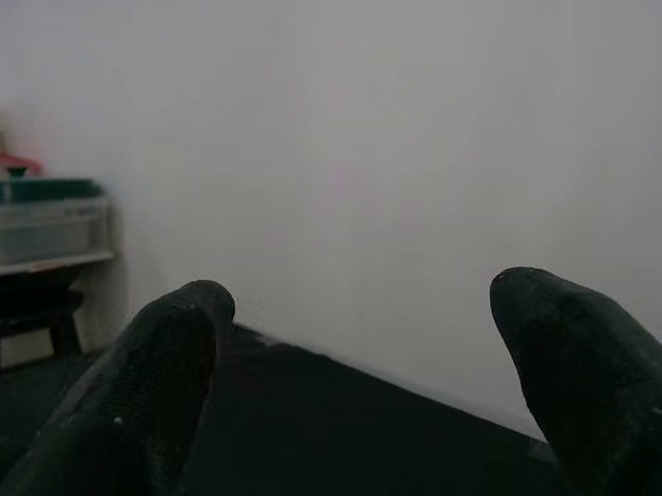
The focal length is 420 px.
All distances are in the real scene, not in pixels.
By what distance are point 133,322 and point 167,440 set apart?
21mm

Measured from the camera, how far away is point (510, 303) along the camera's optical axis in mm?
92

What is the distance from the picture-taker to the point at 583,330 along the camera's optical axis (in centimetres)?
7.2

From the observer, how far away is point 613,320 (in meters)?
0.070

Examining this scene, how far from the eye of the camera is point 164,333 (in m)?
0.072

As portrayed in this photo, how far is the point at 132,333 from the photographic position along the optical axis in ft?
0.236

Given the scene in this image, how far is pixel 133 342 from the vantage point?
70 millimetres

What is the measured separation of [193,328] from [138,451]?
0.022 metres

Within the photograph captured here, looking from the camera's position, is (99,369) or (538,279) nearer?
(99,369)

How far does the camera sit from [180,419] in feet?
0.243

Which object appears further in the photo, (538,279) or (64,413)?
(538,279)

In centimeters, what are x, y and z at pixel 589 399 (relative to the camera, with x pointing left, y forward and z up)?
(-4.1, 6.8, -2.5)

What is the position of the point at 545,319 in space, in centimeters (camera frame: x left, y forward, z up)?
(-3.9, 7.9, -1.4)

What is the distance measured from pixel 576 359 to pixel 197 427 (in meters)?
0.071

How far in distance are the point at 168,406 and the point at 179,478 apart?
1.4cm

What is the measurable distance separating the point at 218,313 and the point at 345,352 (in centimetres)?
75.9

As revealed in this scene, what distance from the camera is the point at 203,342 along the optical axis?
0.265 ft

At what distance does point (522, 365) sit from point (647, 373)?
2.7 cm

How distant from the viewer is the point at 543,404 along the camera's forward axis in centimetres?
8.0

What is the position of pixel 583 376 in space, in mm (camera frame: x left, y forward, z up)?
(-42, 70, -22)
